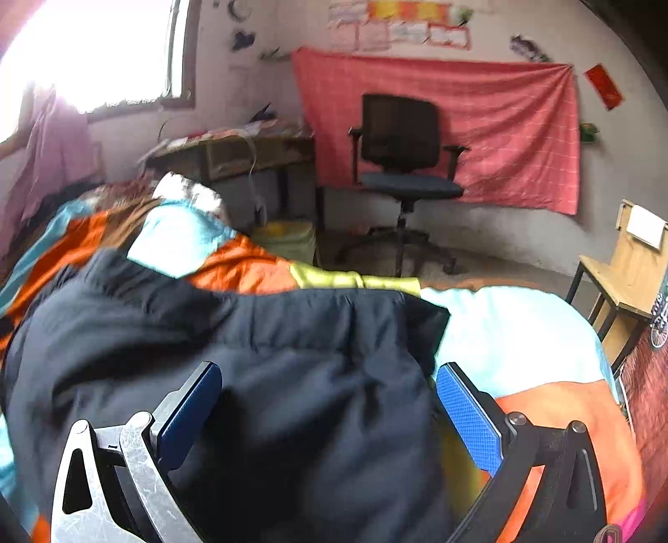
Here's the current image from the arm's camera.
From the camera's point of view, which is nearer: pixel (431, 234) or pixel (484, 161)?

pixel (484, 161)

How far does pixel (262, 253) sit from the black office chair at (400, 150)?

1.161 meters

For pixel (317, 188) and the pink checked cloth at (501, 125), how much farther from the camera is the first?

0.672 meters

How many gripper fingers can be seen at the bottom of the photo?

Two

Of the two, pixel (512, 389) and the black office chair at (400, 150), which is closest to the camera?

pixel (512, 389)

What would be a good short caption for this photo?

A gripper reaches toward a dark garment lying on colourful bedding in a room with a desk and an office chair.

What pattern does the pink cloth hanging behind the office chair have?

A checked pattern

